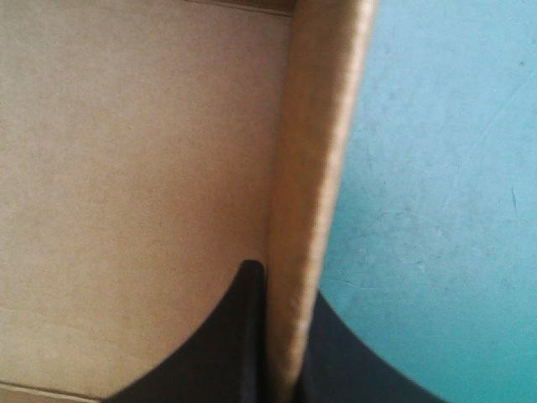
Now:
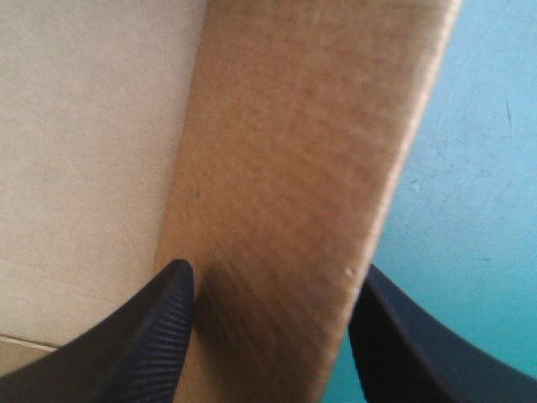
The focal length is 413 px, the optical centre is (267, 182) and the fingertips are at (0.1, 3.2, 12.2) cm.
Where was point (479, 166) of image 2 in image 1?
[485, 249]
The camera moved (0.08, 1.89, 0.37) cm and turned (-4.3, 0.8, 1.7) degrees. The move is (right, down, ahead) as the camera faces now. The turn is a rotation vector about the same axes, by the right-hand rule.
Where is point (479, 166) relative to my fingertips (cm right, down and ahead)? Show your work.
Same point in image 1: (485, 249)
Lens distortion: small
With the camera's turn undone = (485, 249) rotated by (4.3, -0.8, -1.7) degrees = (477, 211)
Shift in y = 211 - 166 = 45 px
Pixels from centre = 211 - 182 = 29 px
Depth = (focal length * move down - pixels from centre * move ahead) / shift = (413 * 1.89 - 29 * 0.37) / 45 = (780.57 - 10.73) / 45 = 769.84 / 45 = 17.1 cm
Right of the camera = (x - centre x) * depth / focal length = (479 - 267) * 17.1 / 413 = 8.8 cm
Down from the camera = (y - centre y) * depth / focal length = (166 - 182) * 17.1 / 413 = -0.7 cm
Offset = (right, down, depth) - fingertips = (8.8, -0.7, 17.1) - (0.1, 3.2, 12.2) = (8.7, -3.9, 4.9) cm
Between the fingers? no
